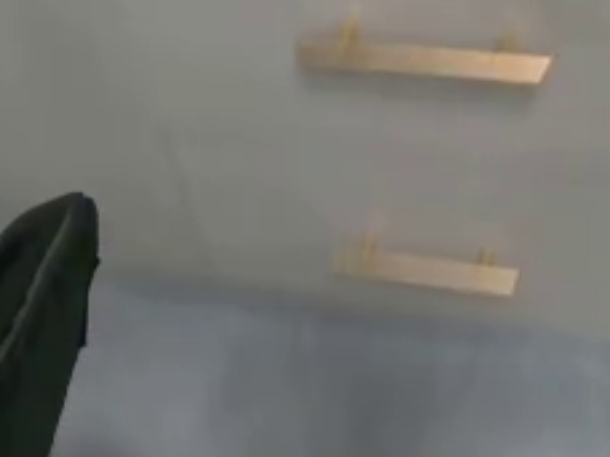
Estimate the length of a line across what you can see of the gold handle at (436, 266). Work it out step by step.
Actual span ≈ 14.8 cm
Edges: (338, 254), (516, 277)
Span in the image = √((516 - 338)² + (277 - 254)²) = 179 px
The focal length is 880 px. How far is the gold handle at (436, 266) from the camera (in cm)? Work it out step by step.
Depth = focal length · actual span / span in the image = 880 · 14.8 / 179 = 72.8 cm
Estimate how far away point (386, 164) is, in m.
0.636
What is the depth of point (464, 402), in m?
0.866
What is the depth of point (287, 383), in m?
0.892
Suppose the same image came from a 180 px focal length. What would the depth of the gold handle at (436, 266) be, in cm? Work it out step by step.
Depth = focal length · actual span / span in the image = 180 · 14.8 / 179 = 14.9 cm
